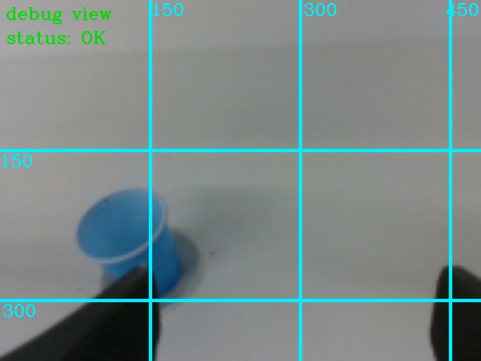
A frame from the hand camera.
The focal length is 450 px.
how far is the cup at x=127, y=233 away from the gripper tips 28.5 cm
